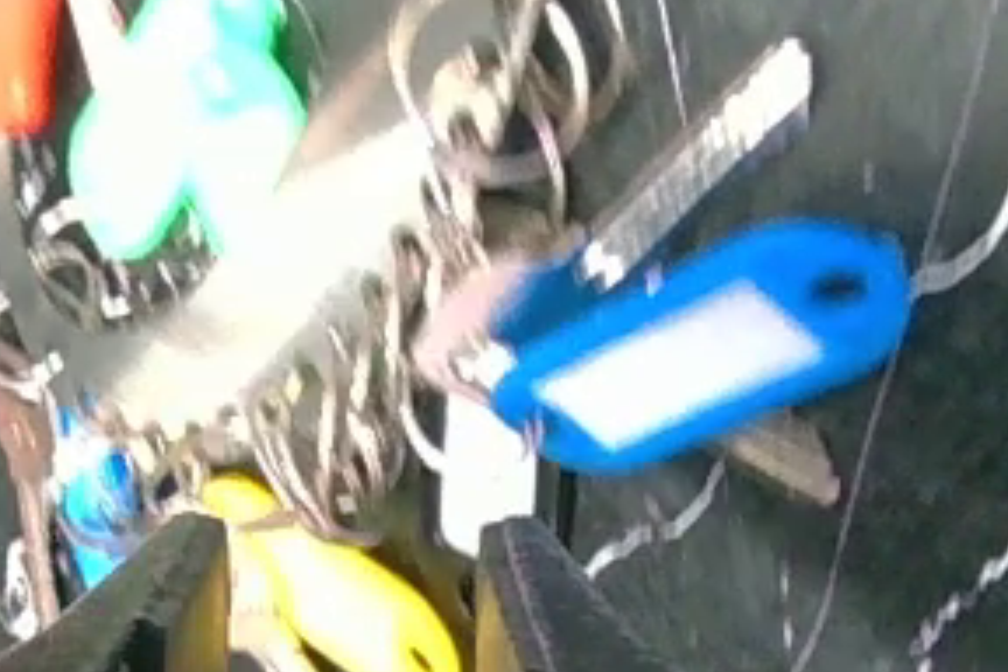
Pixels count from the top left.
To crop away whatever lies beyond the blue tag at x=764, y=323, on the side opposite the yellow key at x=351, y=610, which edge of the image would you trim, right or left?
Answer: Right
If the photo is flipped horizontally, on which side of the blue tag at x=764, y=323 would the yellow key at x=351, y=610 appear: right or left?
Answer: Right
If the photo were a map with north at the top, would the blue tag at x=764, y=323 be south of the yellow key at x=351, y=610?
Answer: No
